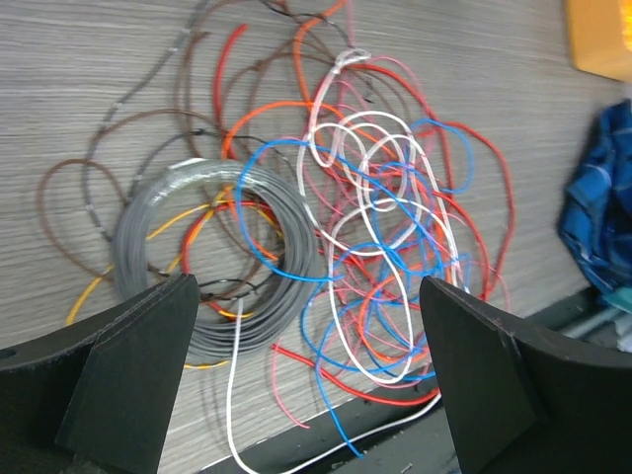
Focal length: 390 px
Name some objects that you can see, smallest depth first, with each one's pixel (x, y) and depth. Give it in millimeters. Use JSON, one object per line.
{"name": "brown wire", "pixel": [44, 224], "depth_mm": 192}
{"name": "yellow wire", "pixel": [81, 300], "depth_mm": 199}
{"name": "black wire", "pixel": [142, 168], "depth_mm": 218}
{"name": "gray cable coil", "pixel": [211, 342], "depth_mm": 222}
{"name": "red wire", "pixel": [222, 60], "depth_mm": 245}
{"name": "orange wire", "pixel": [303, 30], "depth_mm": 271}
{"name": "orange wire", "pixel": [368, 297], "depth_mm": 280}
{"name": "blue fabric", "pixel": [595, 226], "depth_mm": 459}

